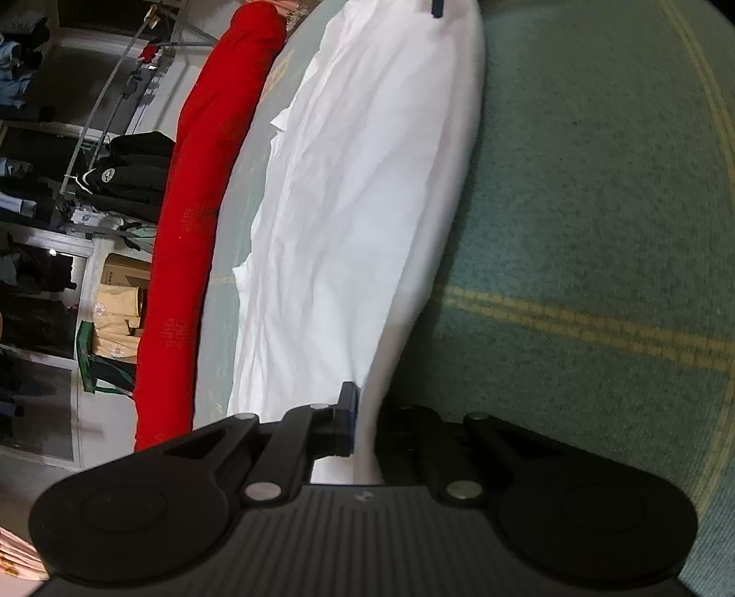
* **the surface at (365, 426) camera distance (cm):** 11.4
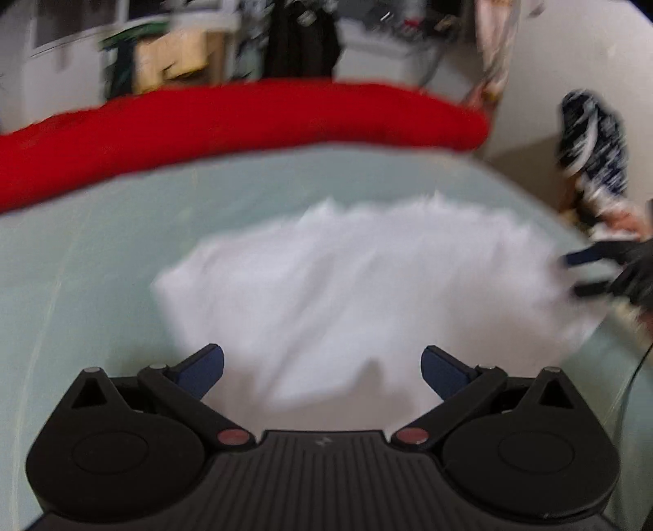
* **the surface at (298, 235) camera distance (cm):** 29.2
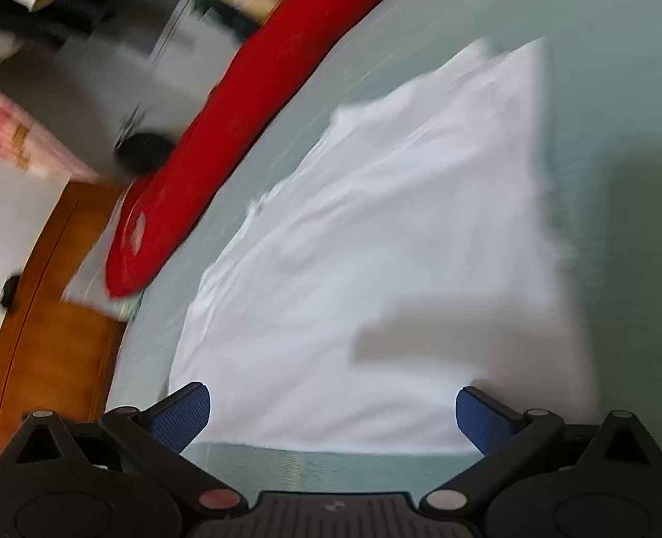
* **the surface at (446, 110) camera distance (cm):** 23.6
